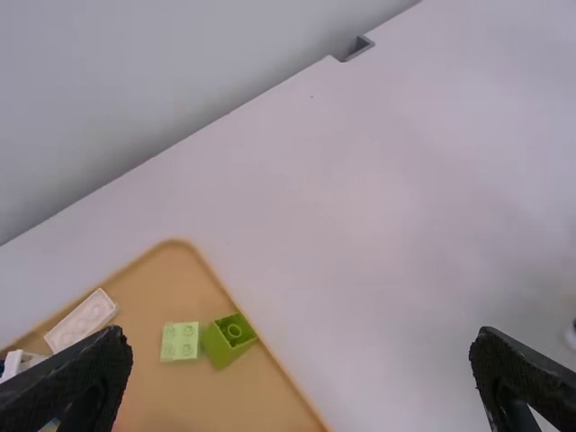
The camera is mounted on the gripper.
1. Which side should I shove the pale green block at pixel [181, 342] from, left or right, so it slides out of the frame across the more distant side edge?
Left
2. If we keep only the pixel columns to the right of the darker green block at pixel [229, 338]'s center, is the white block at pixel [82, 319]'s center kept?
No
3. To pass between the darker green block at pixel [229, 338] and the white block at pixel [82, 319] without going around either, which side of the darker green block at pixel [229, 338] should the fingers skim past, left or right?
Left
4. Pushing it away from the image centre, which direction does the pale green block at pixel [181, 342] go: right or left?
Left
